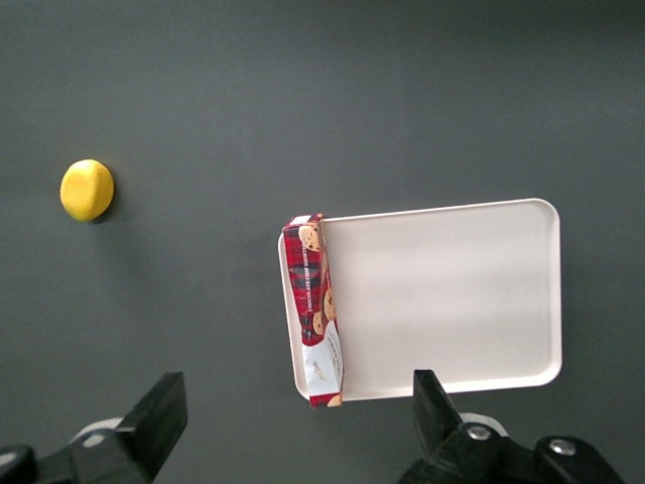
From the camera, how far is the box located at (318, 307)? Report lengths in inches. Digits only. 18
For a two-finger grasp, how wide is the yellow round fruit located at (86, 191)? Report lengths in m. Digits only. 0.08
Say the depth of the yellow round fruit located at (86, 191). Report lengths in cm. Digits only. 50
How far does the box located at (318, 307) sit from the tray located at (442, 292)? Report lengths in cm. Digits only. 18
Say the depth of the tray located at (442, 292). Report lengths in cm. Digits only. 53
